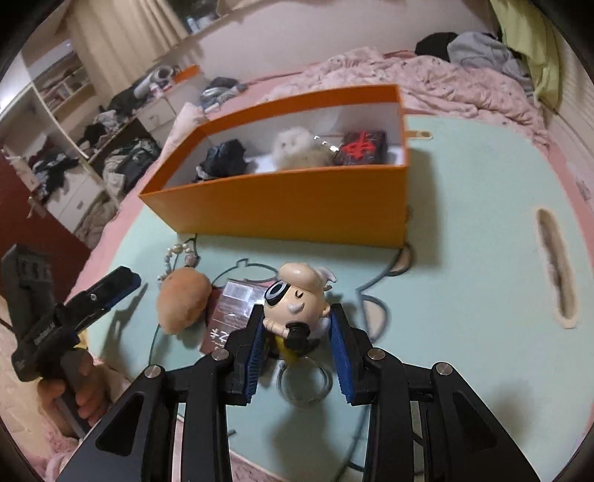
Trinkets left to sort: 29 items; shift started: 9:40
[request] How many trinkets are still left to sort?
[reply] There are 29 items left to sort.
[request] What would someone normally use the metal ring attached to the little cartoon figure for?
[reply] Holding keys
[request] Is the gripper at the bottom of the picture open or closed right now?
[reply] Closed around the figurine
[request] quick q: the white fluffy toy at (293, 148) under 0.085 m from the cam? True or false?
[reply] False.
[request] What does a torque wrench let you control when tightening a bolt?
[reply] How tightly it's turned
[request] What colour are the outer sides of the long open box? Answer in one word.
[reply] Orange
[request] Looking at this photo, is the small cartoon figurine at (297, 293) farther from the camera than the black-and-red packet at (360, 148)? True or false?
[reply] False.
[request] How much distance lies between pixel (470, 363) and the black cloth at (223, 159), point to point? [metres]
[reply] Around 0.269 m, point to point.
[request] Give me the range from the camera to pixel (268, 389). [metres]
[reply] Close to 0.122 m.
